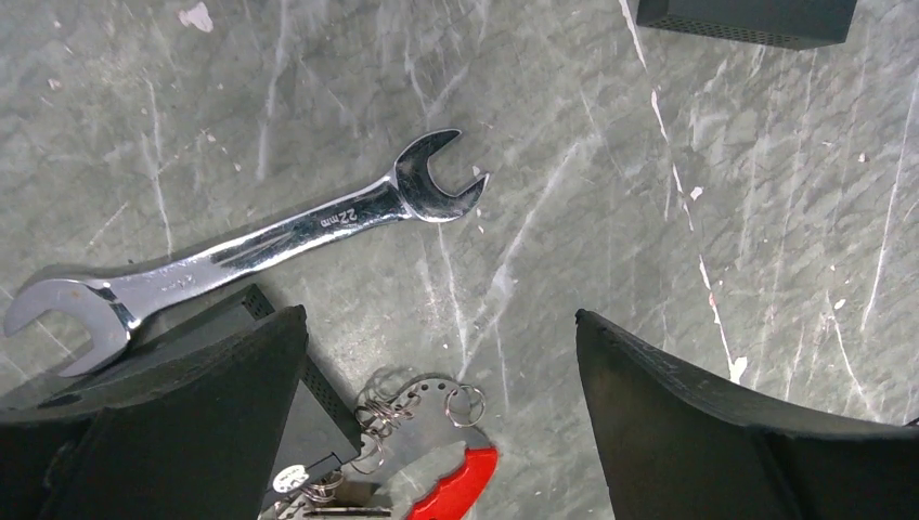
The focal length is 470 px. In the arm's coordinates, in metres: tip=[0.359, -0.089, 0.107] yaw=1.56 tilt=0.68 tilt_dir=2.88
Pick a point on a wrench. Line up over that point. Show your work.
Wrench: pixel (109, 297)
Where the gripper would land: (410, 255)
Gap right in the picture ≈ -0.138 m
Gap up in the picture ≈ -0.013 m
Picture right, in the arm's axes = (cos(yaw), sin(yaw)) = (cos(1.56), sin(1.56)) = (0.011, 1.000)
Picture up, in the arm's axes = (-sin(yaw), cos(yaw)) = (-1.000, 0.011)
Move = gap right × picture right + gap up × picture up = -0.138 × (0.011, 1.000) + (-0.013) × (-1.000, 0.011) = (0.011, -0.138) m
Target = tip + move = (0.359, -0.089) + (0.011, -0.138) = (0.370, -0.227) m
Length of the move = √(0.011² + (-0.138)²) = 0.138 m
Lined up before the move (within 0.02 m)? 0.138 ≥ 0.02, so no
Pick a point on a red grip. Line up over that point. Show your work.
Red grip: pixel (451, 498)
Where the gripper would land: (410, 255)
Gap right in the picture ≈ 0.023 m
Gap up in the picture ≈ -0.154 m
Picture right, in the arm's axes = (cos(yaw), sin(yaw)) = (cos(1.56), sin(1.56)) = (0.011, 1.000)
Picture up, in the arm's axes = (-sin(yaw), cos(yaw)) = (-1.000, 0.011)
Move = gap right × picture right + gap up × picture up = 0.023 × (0.011, 1.000) + (-0.154) × (-1.000, 0.011) = (0.154, 0.021) m
Target = tip + move = (0.359, -0.089) + (0.154, 0.021) = (0.513, -0.068) m
Length of the move = √(0.154² + 0.021²) = 0.155 m
Lined up before the move (within 0.02 m)? 0.155 ≥ 0.02, so no
